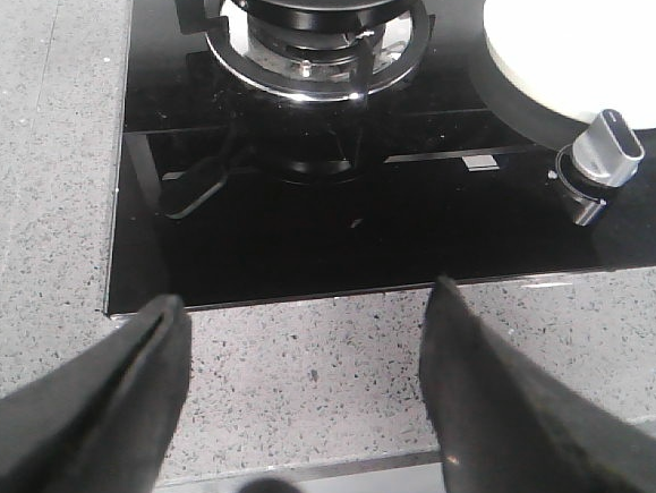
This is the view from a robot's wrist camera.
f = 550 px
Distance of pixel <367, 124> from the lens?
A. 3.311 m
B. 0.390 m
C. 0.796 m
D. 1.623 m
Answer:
B. 0.390 m
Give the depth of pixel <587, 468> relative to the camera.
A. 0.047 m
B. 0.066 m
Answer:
B. 0.066 m
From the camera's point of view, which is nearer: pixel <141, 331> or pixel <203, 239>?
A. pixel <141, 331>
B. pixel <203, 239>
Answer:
A. pixel <141, 331>
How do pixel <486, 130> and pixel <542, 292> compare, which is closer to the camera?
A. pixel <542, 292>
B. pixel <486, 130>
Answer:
A. pixel <542, 292>
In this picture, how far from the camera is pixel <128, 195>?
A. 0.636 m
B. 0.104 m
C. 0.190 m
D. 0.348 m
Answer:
D. 0.348 m
